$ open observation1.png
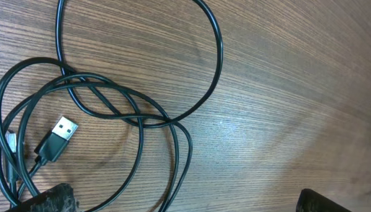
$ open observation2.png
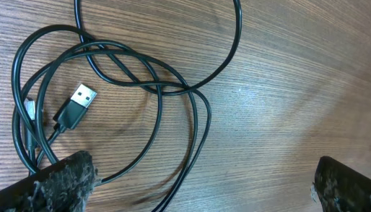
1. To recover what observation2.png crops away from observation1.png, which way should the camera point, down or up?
Up
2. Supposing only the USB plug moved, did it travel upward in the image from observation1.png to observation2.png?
Yes
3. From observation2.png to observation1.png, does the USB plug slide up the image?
No
